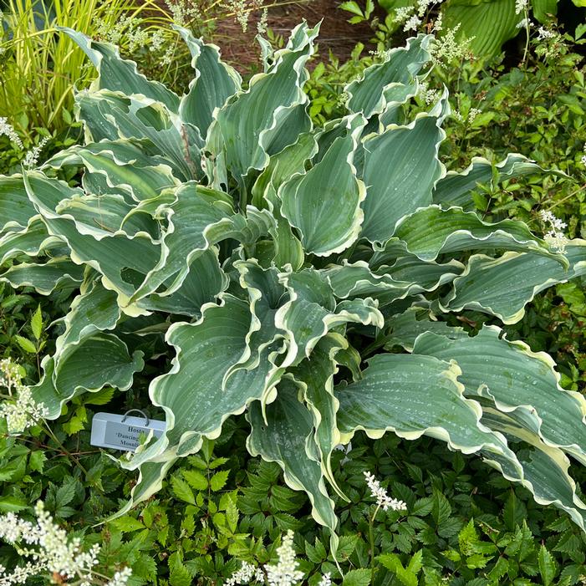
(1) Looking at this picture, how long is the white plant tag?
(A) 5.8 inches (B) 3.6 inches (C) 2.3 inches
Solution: B
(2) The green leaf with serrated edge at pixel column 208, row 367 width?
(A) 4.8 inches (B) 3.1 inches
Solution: A
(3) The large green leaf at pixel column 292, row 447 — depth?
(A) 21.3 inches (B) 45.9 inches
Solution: B
